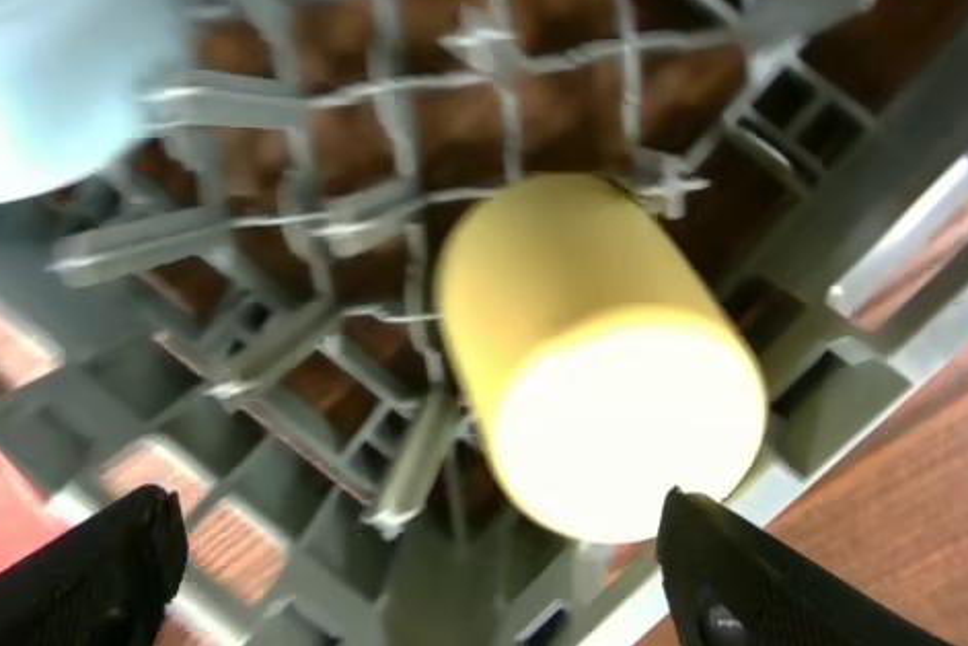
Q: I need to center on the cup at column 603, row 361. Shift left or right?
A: Looks like right.
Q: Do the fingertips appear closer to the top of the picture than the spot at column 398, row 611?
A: Yes.
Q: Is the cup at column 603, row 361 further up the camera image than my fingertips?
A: Yes.
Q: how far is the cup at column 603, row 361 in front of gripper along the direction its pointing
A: About 4.0cm.
